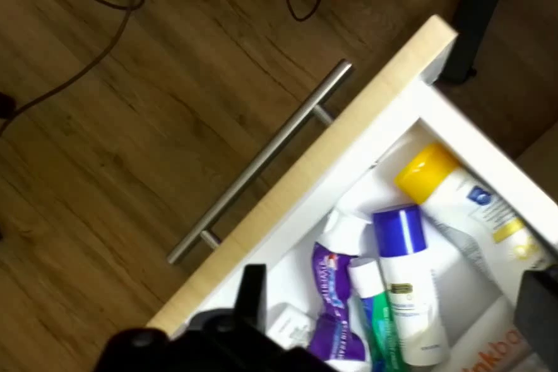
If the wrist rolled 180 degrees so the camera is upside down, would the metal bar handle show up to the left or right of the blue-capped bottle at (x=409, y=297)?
Right.
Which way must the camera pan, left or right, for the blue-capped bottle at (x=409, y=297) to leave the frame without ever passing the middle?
Left.
